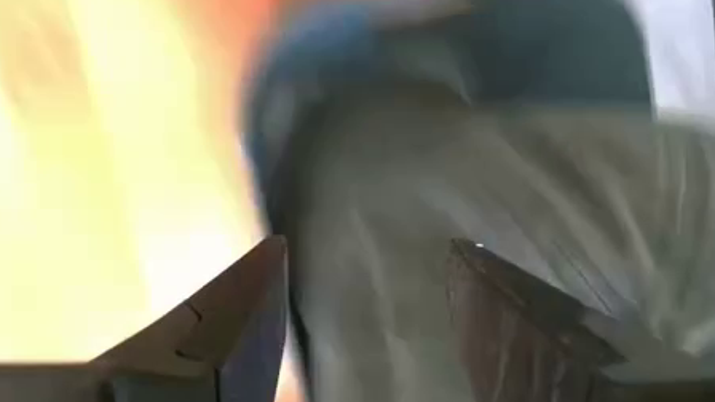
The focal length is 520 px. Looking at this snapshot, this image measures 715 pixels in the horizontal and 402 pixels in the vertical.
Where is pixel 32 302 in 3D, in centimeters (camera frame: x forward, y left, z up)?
(27.1, 17.8, -5.6)

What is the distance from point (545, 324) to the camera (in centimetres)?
7.3

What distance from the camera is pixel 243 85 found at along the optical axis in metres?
0.29

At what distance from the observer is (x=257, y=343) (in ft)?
0.26

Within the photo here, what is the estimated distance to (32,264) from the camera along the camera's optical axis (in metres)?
0.27

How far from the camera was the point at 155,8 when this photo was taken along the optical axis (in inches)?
10.50

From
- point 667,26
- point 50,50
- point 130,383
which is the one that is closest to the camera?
point 130,383

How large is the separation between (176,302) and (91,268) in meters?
0.05

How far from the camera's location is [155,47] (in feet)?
0.89

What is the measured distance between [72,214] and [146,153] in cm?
5.1

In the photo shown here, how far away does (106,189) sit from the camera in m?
0.27

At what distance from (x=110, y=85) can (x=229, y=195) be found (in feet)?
0.29

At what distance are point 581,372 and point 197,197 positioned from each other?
25.7 cm

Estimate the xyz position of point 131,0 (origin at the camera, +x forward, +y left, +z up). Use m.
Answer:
(0.262, 0.119, 0.106)

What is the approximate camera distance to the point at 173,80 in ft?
0.91

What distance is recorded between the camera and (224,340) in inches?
2.53

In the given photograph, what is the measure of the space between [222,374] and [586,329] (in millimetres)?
48

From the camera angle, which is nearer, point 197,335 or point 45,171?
point 197,335

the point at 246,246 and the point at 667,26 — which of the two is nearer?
the point at 246,246

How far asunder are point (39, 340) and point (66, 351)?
16 mm

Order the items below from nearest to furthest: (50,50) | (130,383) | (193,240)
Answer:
(130,383), (50,50), (193,240)

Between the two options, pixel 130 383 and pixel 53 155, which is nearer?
pixel 130 383

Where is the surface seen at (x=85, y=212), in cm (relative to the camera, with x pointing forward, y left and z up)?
(27.3, 14.9, -0.7)
